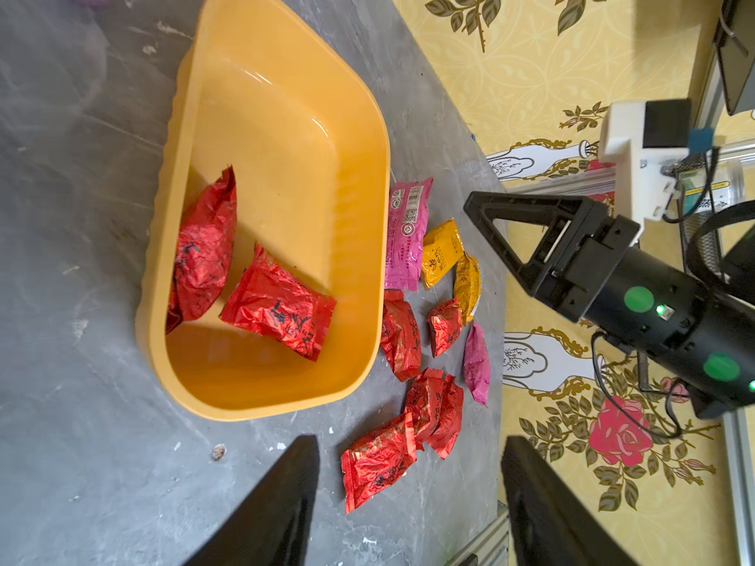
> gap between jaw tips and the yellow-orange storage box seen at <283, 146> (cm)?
26.1 centimetres from the fingertips.
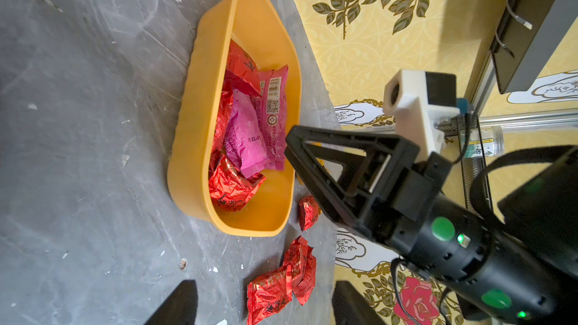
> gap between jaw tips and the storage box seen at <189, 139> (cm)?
13.4 centimetres from the fingertips.
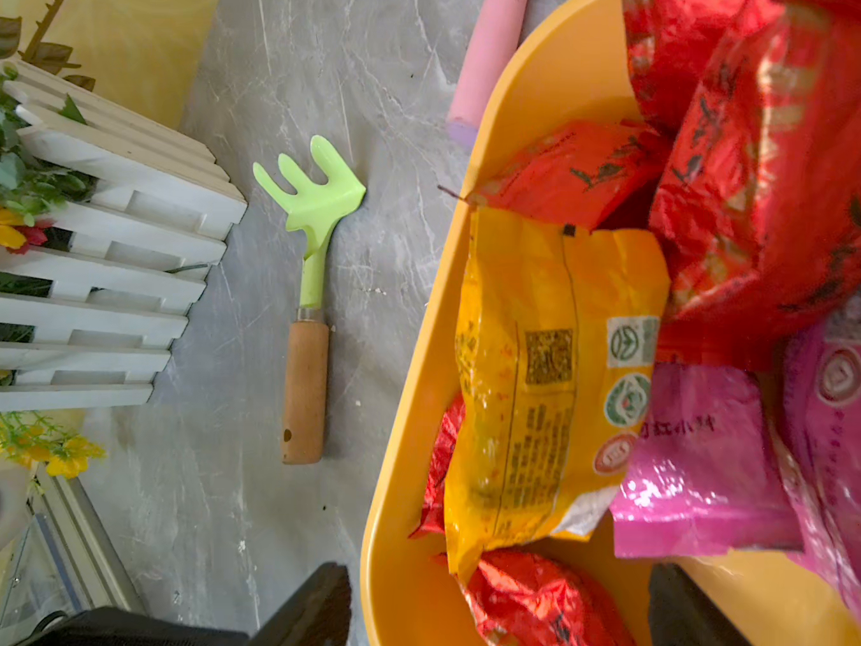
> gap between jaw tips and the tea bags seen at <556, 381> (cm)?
4.5 centimetres from the fingertips.
